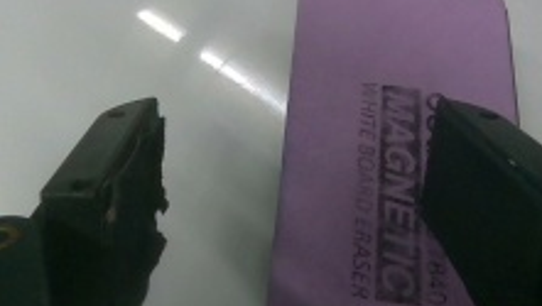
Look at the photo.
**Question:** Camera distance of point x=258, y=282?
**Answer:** 134 millimetres.

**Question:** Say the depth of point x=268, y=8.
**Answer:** 162 millimetres.

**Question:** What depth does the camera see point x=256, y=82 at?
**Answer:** 153 millimetres.

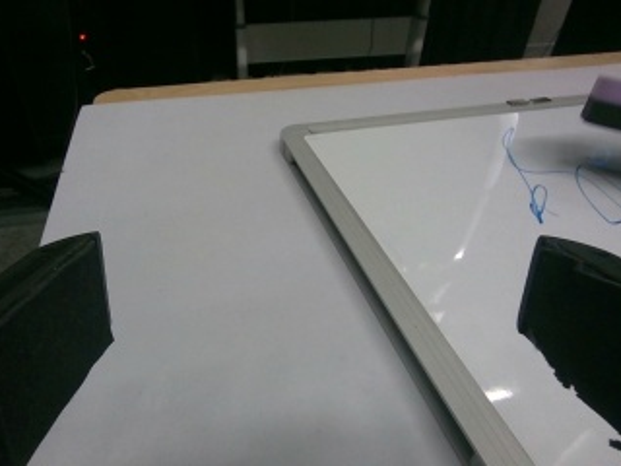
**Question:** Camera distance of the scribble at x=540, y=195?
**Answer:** 285 millimetres.

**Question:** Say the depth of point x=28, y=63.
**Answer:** 1208 millimetres.

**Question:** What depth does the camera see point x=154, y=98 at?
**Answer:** 452 millimetres.

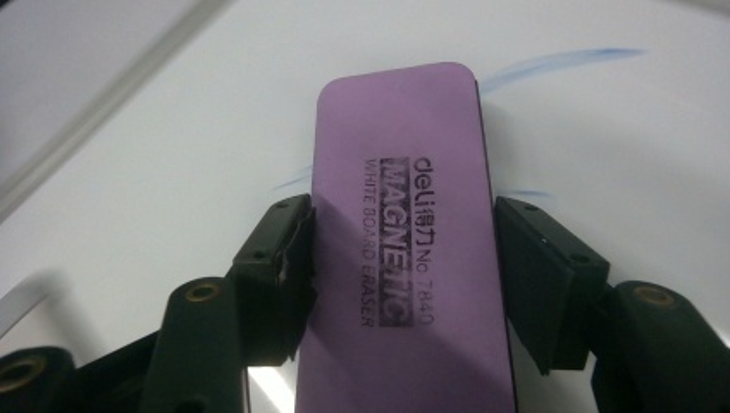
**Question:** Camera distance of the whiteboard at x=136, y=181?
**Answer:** 165 millimetres.

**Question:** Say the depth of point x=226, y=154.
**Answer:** 160 millimetres.

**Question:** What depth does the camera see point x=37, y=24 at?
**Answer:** 250 millimetres.

